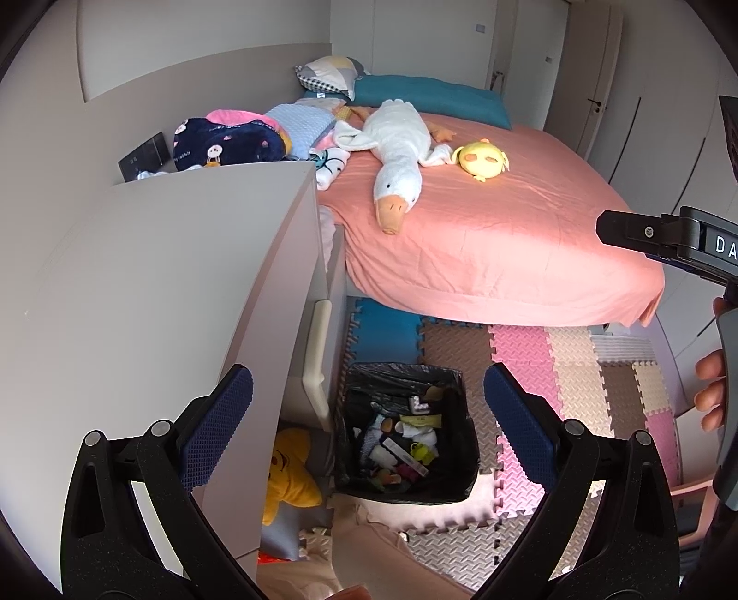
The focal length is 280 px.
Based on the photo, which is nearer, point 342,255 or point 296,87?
point 342,255

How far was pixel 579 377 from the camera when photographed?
0.93 meters

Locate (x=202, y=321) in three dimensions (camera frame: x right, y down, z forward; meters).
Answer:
(-0.138, 0.022, 0.203)

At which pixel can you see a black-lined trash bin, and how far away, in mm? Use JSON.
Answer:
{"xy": [401, 369], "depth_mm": 747}

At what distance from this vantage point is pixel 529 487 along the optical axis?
0.68 meters

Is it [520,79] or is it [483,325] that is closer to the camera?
[483,325]

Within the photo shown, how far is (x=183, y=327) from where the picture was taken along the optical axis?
19.8 centimetres

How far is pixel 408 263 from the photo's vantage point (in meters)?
0.87

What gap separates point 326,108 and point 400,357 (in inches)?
49.10

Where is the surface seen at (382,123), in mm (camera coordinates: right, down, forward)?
(43, -644, 936)

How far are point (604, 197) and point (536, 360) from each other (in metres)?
0.92

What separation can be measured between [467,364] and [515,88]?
13.021 ft

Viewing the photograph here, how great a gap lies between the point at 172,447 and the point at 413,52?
305.9 centimetres

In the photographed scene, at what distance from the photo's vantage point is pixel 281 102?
123.5cm

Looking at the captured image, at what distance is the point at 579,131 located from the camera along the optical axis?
5.971 feet

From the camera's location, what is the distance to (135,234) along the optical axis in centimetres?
27.7

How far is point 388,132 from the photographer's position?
2.980 feet

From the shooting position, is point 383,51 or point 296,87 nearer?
point 296,87
